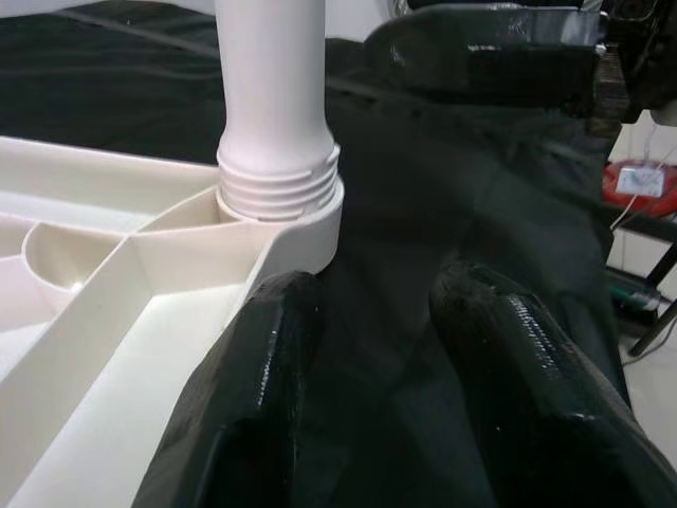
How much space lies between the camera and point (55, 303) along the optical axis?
0.516ft

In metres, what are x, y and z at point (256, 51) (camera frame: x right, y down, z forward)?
(-0.030, -0.069, 0.148)

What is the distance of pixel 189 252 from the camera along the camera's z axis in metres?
0.17

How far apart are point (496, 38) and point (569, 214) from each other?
0.472 feet

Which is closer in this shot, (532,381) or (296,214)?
(532,381)

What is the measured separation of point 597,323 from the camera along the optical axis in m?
0.18

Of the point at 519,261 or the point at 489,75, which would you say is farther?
the point at 519,261

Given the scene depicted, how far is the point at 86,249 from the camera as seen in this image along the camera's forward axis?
17.3 cm

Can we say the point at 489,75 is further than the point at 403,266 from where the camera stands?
No

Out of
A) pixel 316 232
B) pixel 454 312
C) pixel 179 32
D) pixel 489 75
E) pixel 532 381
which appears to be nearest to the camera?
pixel 532 381

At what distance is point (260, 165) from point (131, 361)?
88 mm

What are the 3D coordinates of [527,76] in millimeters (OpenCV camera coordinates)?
(57, -55, 135)

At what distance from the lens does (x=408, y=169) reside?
271 millimetres

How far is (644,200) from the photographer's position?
2.873ft

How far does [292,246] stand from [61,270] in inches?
3.63

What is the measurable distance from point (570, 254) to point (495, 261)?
0.04 m

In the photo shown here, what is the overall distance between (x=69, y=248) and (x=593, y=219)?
0.26 metres

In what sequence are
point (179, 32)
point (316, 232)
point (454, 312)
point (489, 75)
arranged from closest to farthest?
1. point (454, 312)
2. point (489, 75)
3. point (316, 232)
4. point (179, 32)

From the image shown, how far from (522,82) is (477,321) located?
0.09m

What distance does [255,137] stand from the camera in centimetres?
16.7

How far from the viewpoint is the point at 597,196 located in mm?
260

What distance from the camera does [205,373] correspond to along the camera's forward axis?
66mm

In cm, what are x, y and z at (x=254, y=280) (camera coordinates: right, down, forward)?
(-3.3, 1.1, 16.1)
